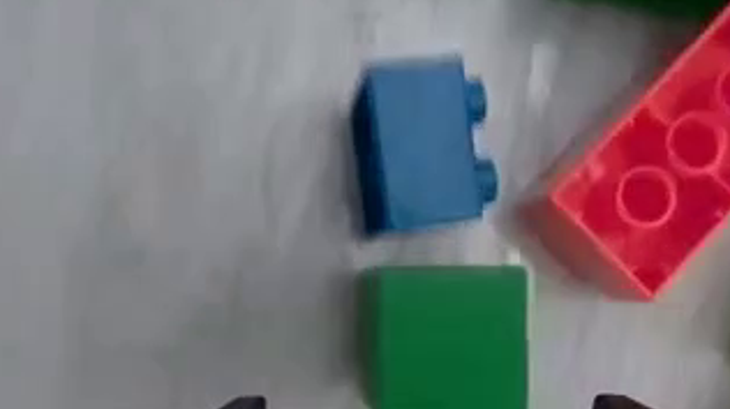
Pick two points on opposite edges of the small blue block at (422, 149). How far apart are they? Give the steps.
Real size ≈ 3.3 cm
Opposite edges: (411, 58), (433, 228)
Size in the image = √((433 - 411)² + (228 - 58)²) = 171 px
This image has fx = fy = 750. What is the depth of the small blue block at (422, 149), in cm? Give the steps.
Distance from the camera = focal length · real size / size in the image = 750 · 3.3 / 171 = 14.5 cm
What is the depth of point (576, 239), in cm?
15.9
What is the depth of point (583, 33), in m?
0.178
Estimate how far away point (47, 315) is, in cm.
16.7
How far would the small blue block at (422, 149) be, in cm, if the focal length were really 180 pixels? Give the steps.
Distance from the camera = focal length · real size / size in the image = 180 · 3.3 / 171 = 3.5 cm
